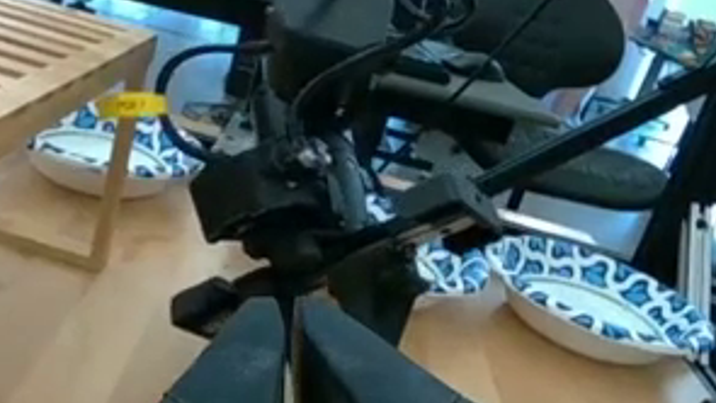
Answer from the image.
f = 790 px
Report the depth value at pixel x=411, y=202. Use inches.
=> 15 inches
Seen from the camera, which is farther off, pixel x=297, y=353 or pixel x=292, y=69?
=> pixel x=292, y=69
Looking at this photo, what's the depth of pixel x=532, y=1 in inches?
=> 73 inches
